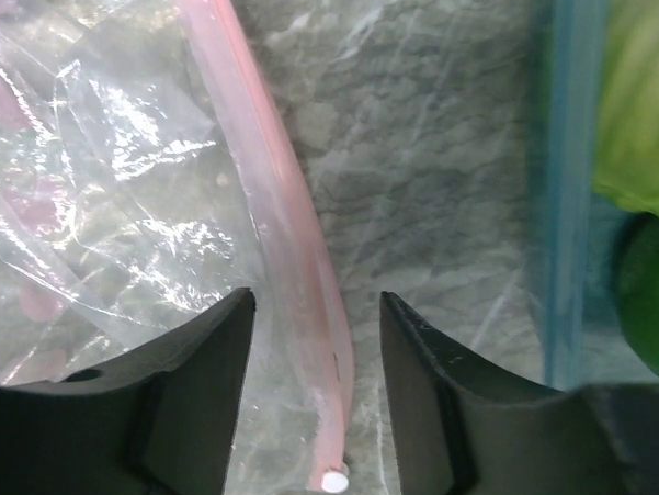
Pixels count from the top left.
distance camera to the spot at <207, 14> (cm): 15
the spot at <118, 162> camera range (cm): 17
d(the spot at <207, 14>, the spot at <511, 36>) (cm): 11
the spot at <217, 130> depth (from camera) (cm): 17
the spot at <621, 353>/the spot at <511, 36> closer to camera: spot at <511, 36>
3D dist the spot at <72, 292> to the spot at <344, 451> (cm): 16
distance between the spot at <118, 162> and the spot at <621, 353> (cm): 26
